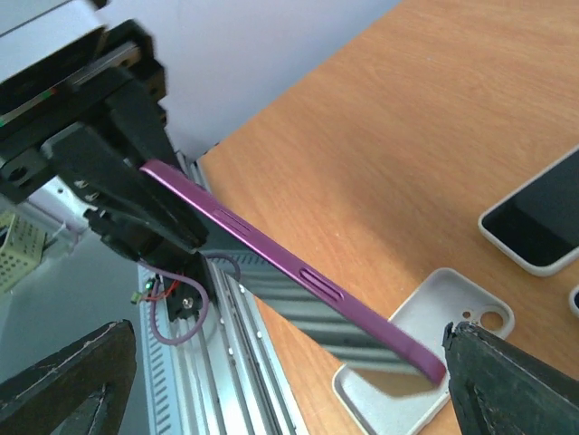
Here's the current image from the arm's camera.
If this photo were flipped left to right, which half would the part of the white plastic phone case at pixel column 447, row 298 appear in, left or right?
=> Left.
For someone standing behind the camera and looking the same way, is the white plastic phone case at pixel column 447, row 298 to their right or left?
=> Right.
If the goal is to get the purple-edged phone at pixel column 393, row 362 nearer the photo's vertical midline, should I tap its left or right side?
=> Right.
